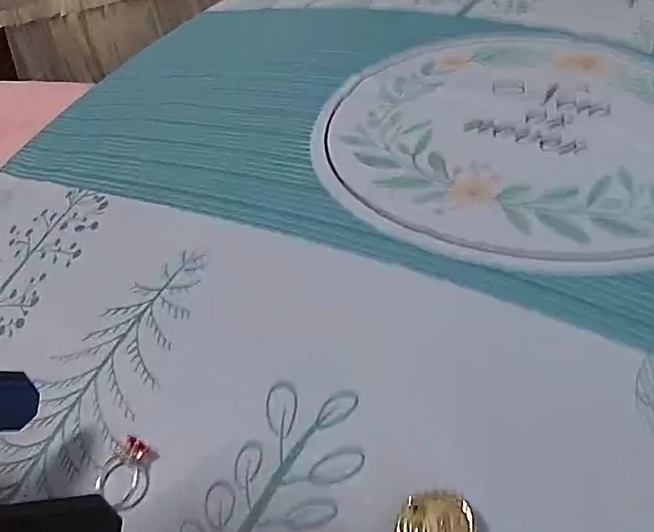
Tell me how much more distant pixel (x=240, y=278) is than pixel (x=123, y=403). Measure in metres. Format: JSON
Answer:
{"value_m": 0.027}
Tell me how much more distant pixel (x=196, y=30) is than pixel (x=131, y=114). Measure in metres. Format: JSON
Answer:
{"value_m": 0.100}
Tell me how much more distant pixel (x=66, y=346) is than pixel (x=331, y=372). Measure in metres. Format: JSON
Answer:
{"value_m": 0.039}
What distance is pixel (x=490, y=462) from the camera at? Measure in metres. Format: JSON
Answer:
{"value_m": 0.133}
